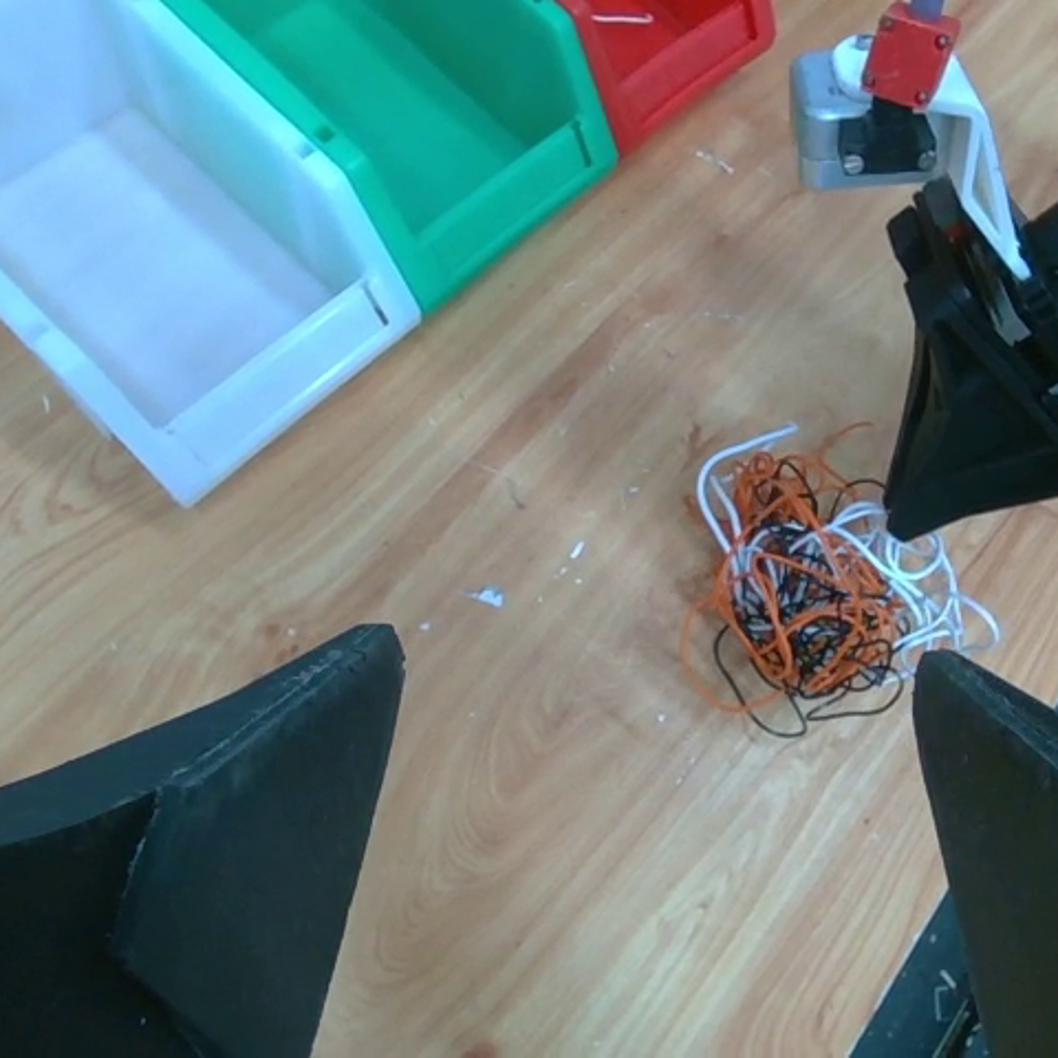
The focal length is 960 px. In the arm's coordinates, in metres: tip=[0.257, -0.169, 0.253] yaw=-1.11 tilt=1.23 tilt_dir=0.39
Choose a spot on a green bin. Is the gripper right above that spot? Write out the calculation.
Green bin: at (437, 89)
Going straight down, the gripper lands at: (542, 791)
Gap right in the picture ≈ -0.071 m
Gap up in the picture ≈ 0.323 m
Picture right, in the arm's axes = (cos(yaw), sin(yaw)) = (cos(-1.11), sin(-1.11)) = (0.445, -0.896)
Picture up, in the arm's axes = (-sin(yaw), cos(yaw)) = (0.896, 0.445)
Move = gap right · picture right + gap up · picture up = -0.071 · (0.445, -0.896) + 0.323 · (0.896, 0.445) = (0.258, 0.207) m
Goal = tip + move = (0.257, -0.169) + (0.258, 0.207) = (0.515, 0.038) m
Length of the move = √(0.258² + 0.207²) = 0.331 m
Lined up (within 0.02 m)? 0.331 ≥ 0.02, so no
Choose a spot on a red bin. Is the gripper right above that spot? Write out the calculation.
Red bin: at (677, 65)
Going straight down, the gripper lands at: (542, 791)
Gap right in the picture ≈ 0.040 m
Gap up in the picture ≈ 0.325 m
Picture right, in the arm's axes = (cos(yaw), sin(yaw)) = (cos(-1.11), sin(-1.11)) = (0.445, -0.896)
Picture up, in the arm's axes = (-sin(yaw), cos(yaw)) = (0.896, 0.445)
Move = gap right · picture right + gap up · picture up = 0.040 · (0.445, -0.896) + 0.325 · (0.896, 0.445) = (0.309, 0.109) m
Goal = tip + move = (0.257, -0.169) + (0.309, 0.109) = (0.566, -0.060) m
Length of the move = √(0.309² + 0.109²) = 0.328 m
Lined up (within 0.02 m)? 0.328 ≥ 0.02, so no
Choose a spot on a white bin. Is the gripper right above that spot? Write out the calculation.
White bin: at (100, 181)
Going straight down, the gripper lands at: (542, 791)
Gap right in the picture ≈ -0.206 m
Gap up in the picture ≈ 0.244 m
Picture right, in the arm's axes = (cos(yaw), sin(yaw)) = (cos(-1.11), sin(-1.11)) = (0.445, -0.896)
Picture up, in the arm's axes = (-sin(yaw), cos(yaw)) = (0.896, 0.445)
Move = gap right · picture right + gap up · picture up = -0.206 · (0.445, -0.896) + 0.244 · (0.896, 0.445) = (0.127, 0.293) m
Goal = tip + move = (0.257, -0.169) + (0.127, 0.293) = (0.384, 0.124) m
Length of the move = √(0.127² + 0.293²) = 0.319 m
Lined up (within 0.02 m)? 0.319 ≥ 0.02, so no
